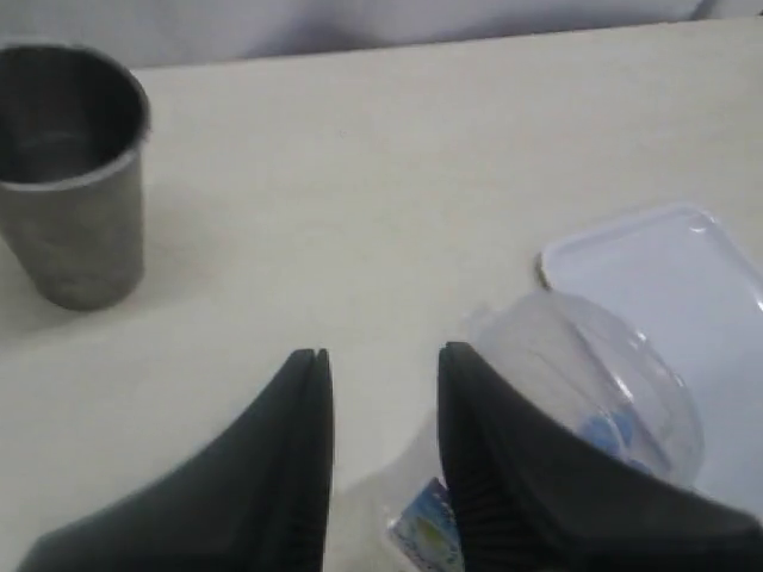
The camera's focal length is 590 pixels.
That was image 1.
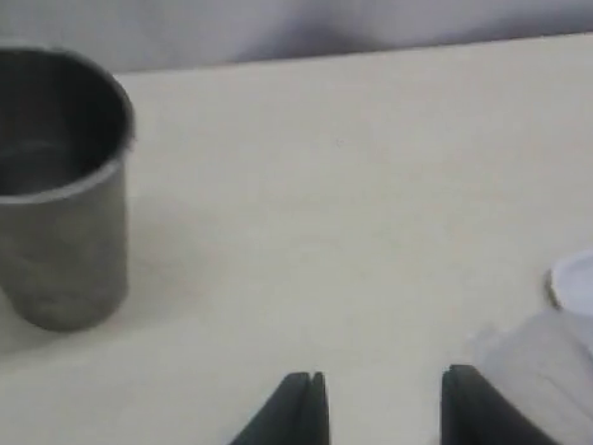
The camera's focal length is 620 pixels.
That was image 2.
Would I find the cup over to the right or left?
Left.
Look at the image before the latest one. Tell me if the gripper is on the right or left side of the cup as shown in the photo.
Right.
